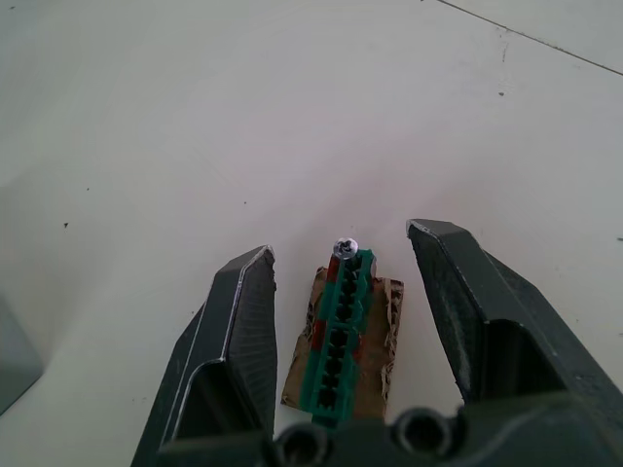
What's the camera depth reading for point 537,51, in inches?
approx. 5.9 inches
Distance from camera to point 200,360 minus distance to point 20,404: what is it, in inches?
approx. -2.2 inches
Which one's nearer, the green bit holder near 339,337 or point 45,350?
the green bit holder near 339,337
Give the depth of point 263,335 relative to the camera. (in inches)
approx. 3.4 inches
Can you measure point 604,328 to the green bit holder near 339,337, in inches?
approx. 2.8 inches
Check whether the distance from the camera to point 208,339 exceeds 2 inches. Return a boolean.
true
